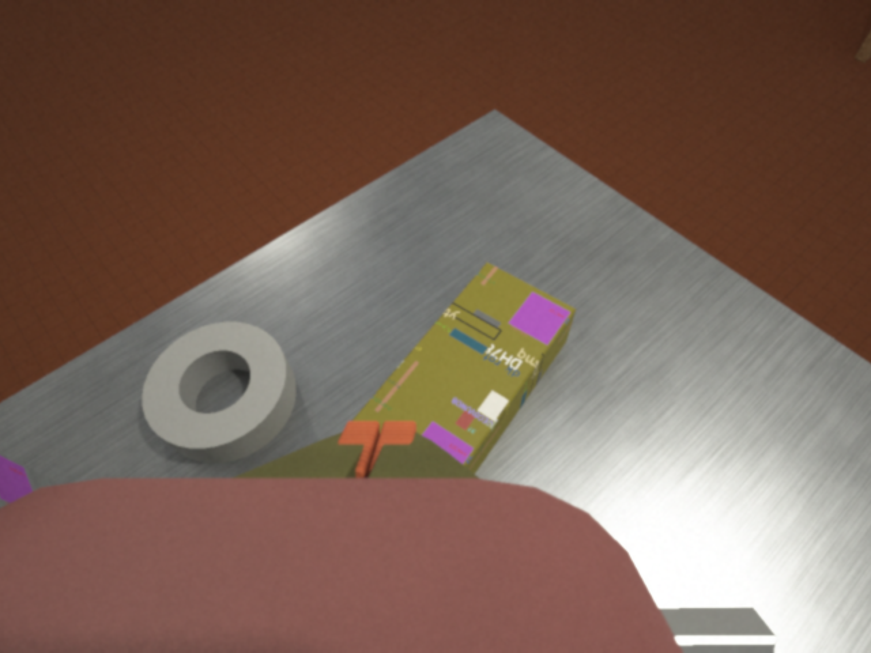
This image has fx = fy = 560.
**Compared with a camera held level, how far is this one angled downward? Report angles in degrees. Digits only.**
57

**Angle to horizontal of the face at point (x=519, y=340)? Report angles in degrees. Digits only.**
0

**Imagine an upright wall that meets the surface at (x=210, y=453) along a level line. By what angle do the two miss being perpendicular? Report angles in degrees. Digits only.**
89

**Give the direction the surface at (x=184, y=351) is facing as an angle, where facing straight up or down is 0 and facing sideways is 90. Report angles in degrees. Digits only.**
0

